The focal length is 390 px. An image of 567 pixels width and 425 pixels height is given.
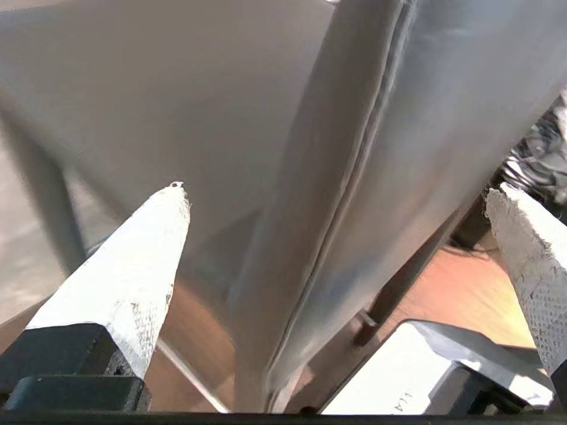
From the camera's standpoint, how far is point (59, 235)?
51.8 centimetres

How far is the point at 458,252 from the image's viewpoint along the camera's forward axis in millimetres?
1028

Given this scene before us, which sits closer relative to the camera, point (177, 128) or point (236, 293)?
point (236, 293)

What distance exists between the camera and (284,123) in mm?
342

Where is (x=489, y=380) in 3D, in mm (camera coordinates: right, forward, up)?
(295, 520, -240)

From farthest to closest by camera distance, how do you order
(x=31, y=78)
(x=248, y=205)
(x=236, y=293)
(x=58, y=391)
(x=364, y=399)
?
1. (x=364, y=399)
2. (x=31, y=78)
3. (x=248, y=205)
4. (x=236, y=293)
5. (x=58, y=391)

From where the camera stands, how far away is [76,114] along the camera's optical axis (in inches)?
12.07

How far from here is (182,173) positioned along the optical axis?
283 mm

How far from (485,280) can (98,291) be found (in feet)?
3.58

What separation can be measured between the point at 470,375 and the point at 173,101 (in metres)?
0.53

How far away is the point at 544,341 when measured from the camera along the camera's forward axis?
89 mm

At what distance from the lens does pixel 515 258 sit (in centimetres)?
10.4

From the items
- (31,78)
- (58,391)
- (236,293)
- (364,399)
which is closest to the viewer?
(58,391)

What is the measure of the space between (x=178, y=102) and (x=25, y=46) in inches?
6.05

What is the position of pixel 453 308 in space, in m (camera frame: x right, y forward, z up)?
(0.420, 0.910, -0.237)

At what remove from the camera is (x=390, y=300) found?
65.2 cm

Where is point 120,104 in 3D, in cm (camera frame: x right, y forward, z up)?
(-13.4, 32.3, 8.9)

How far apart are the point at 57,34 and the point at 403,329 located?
57.5 cm

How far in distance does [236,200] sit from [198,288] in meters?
0.07

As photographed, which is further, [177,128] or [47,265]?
[47,265]

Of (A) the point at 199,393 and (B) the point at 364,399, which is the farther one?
(A) the point at 199,393

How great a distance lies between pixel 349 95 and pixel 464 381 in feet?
1.80

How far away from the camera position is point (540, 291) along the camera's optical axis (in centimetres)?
9.2
